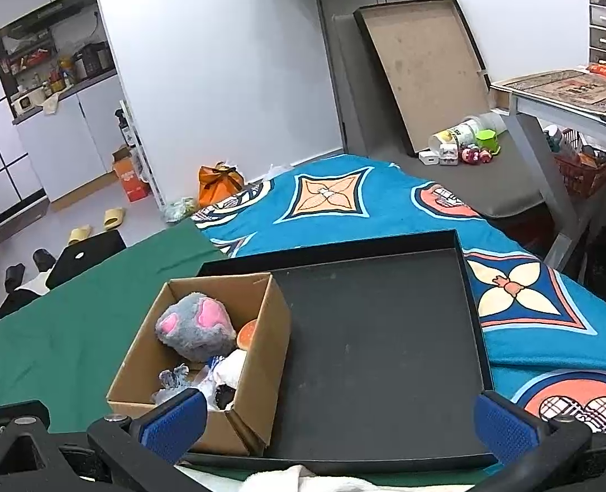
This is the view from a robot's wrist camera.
How much distance separates the camera from the plush near (195, 326)?
It's about 0.47 meters away.

Compare the depth of the tray near (383, 348) and the point at (355, 5); which is closer to the camera?
Looks like the tray near (383, 348).

Camera distance of the point at (57, 138)?
It's roughly 2.44 meters from the lens.

How far into the scene is the point at (144, 198), counting from the camera?
I'd estimate 2.29 meters.

Which is further into the scene, the point at (181, 47) or the point at (62, 278)?
The point at (181, 47) is deeper.

